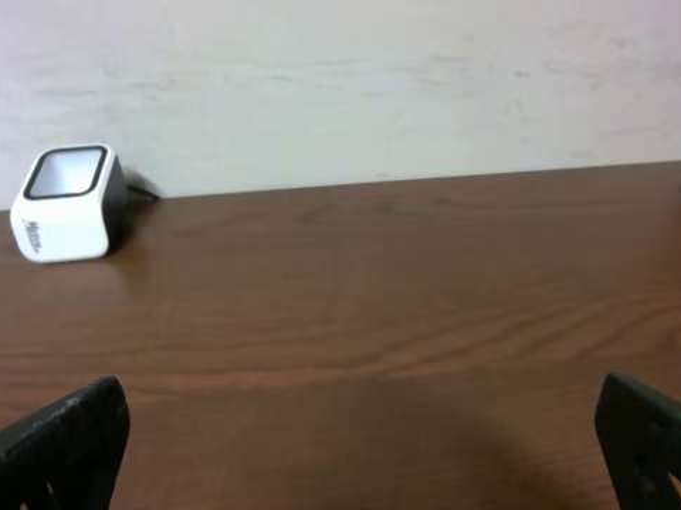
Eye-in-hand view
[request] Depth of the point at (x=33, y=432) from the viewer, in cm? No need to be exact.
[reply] Around 7 centimeters.
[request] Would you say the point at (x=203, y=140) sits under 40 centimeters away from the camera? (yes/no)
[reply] no
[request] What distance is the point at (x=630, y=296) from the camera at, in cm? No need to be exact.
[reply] Roughly 37 centimeters.
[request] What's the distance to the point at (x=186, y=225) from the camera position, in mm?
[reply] That's 529 millimeters.
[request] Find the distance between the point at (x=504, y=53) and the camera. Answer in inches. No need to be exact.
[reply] About 21 inches.
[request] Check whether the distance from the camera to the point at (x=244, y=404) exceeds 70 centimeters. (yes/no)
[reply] no
